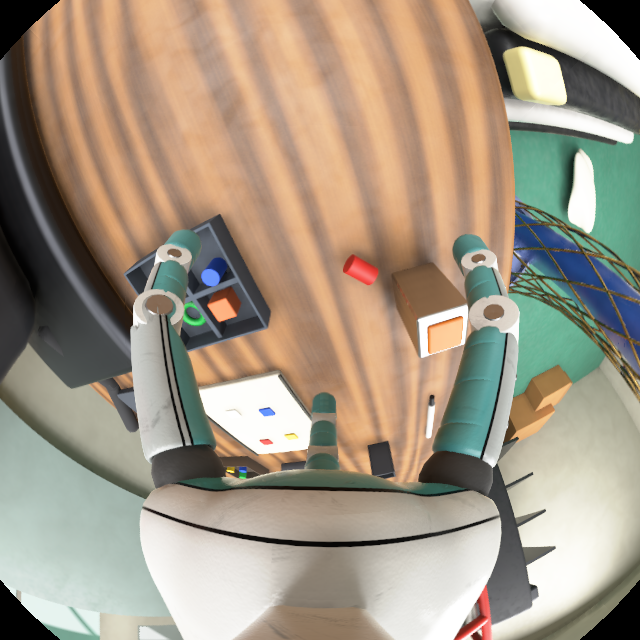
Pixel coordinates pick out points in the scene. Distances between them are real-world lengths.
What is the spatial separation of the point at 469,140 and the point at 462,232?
0.097m

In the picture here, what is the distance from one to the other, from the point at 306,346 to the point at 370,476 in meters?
0.276

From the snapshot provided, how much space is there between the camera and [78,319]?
0.204m

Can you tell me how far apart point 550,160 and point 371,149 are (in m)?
1.561

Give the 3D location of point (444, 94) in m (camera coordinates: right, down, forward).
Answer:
(0.109, -0.198, 0.133)

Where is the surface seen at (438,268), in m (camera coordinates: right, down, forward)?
(0.120, -0.052, 0.228)

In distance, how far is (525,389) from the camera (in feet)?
7.053

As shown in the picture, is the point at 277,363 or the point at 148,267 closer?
the point at 148,267

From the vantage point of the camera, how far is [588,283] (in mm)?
389

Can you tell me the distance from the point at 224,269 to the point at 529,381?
124.27 inches

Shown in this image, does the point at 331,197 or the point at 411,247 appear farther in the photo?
the point at 411,247

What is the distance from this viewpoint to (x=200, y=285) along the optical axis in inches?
9.35

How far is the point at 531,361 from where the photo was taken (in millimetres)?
1809

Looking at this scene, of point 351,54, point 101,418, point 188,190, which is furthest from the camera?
point 101,418

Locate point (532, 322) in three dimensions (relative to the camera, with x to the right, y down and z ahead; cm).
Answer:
(170.6, 2.0, 148.1)

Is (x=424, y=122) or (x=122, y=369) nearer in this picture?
(x=424, y=122)

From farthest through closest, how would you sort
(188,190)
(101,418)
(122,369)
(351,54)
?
(101,418) > (122,369) > (188,190) > (351,54)

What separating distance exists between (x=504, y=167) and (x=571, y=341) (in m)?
3.002

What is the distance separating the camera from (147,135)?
14.3 centimetres

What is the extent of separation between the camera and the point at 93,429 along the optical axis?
38.51 inches

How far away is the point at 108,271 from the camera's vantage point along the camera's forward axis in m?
0.223

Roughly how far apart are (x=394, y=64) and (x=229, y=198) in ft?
0.625

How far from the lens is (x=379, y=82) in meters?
0.133
